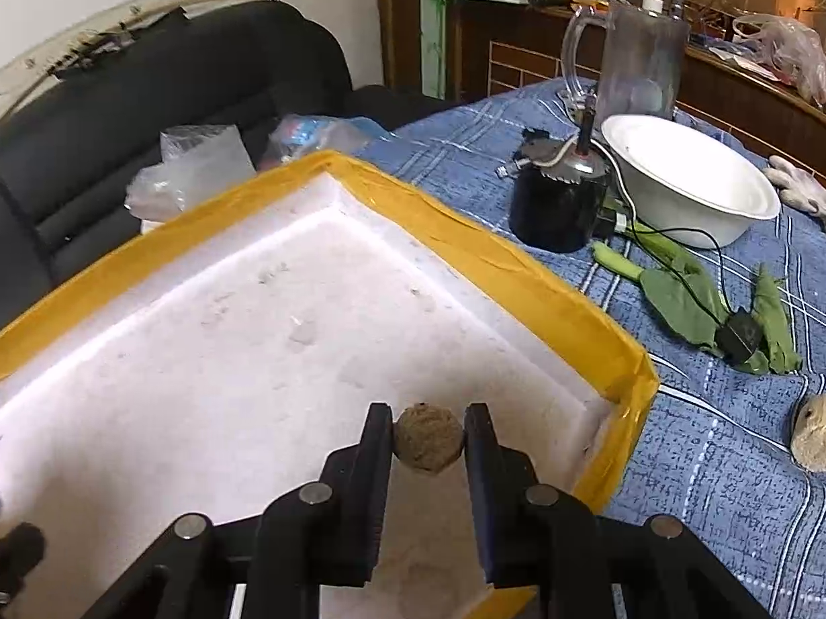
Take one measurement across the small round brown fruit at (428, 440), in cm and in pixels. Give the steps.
True size ≈ 2.1 cm
Opposite edges: (428, 403), (428, 474)
Apparent size = 474 - 403 = 71 px
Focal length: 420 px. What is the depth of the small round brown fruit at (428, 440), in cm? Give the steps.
Depth = focal length * true size / apparent size = 420 * 2.1 / 71 = 12.4 cm
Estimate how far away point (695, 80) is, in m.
0.549
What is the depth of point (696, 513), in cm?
13.6
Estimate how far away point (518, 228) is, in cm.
24.9
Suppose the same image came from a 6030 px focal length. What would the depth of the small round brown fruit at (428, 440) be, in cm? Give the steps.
Depth = focal length * true size / apparent size = 6030 * 2.1 / 71 = 178.4 cm
